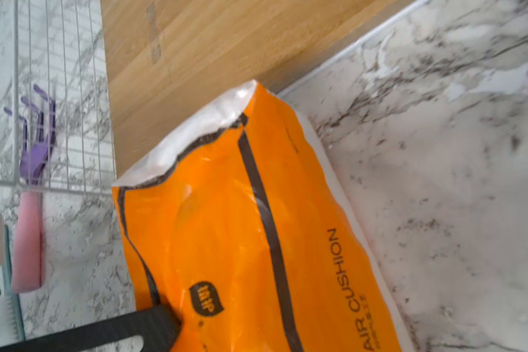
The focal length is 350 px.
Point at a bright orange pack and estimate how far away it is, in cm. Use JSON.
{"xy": [247, 248], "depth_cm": 12.5}
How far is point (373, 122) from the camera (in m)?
0.176
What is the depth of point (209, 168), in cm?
14.1
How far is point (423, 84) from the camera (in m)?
0.164
